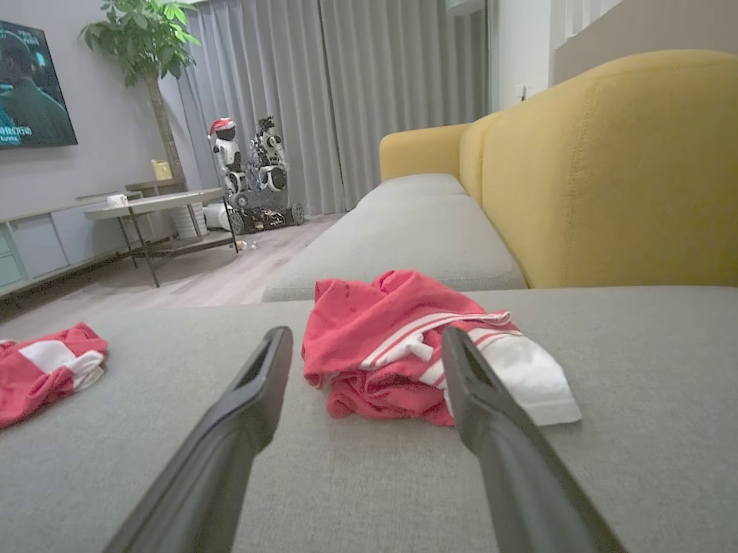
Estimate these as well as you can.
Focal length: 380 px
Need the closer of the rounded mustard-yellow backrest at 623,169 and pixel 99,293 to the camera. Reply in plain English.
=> That's the rounded mustard-yellow backrest at 623,169.
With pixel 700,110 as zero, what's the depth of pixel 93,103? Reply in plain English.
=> Approximately 89.9 inches.
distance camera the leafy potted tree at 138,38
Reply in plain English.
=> 116.2 inches from the camera.
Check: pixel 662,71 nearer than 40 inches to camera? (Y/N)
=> Y.
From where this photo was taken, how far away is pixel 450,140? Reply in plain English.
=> It's roughly 110.6 inches from the lens.
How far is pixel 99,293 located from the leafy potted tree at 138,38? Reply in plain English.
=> Approximately 82.5 inches.
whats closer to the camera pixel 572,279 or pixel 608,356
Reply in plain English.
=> Pixel 608,356 sits closer.
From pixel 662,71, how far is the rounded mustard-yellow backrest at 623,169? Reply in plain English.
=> It comes to 5.6 inches.
